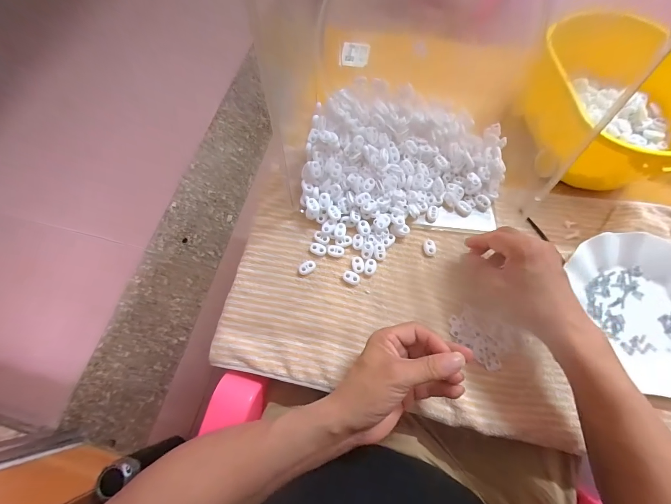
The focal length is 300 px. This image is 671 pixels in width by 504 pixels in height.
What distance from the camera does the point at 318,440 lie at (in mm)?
268

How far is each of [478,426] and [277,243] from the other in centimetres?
31.8

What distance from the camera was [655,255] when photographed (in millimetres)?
372

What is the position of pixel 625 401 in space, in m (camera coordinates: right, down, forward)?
(0.250, 0.128, 0.260)

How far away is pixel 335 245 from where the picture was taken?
1.319ft

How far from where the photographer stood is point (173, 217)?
39.68 inches

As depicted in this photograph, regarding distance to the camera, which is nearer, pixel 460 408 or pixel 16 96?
pixel 460 408

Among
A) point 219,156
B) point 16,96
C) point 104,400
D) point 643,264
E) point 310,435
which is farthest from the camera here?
point 219,156

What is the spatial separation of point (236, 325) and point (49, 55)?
78.6 cm

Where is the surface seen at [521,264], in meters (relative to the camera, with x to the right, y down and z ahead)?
(0.182, 0.012, 0.294)

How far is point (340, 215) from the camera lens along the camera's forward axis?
40.6cm

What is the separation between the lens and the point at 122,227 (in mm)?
1125

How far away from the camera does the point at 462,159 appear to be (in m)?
0.420

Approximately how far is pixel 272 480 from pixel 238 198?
913 mm

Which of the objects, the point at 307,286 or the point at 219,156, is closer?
the point at 307,286

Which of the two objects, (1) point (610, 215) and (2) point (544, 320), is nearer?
(2) point (544, 320)

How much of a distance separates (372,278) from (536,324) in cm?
17.9

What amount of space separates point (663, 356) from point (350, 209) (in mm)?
401

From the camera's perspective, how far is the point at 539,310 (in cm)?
28.6

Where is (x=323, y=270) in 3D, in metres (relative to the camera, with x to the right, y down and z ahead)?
(-0.015, 0.024, 0.395)

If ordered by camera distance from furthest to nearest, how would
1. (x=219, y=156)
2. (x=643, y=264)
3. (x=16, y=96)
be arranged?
(x=219, y=156) → (x=16, y=96) → (x=643, y=264)

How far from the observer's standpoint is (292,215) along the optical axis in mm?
426

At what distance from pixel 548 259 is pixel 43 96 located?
98.2 cm
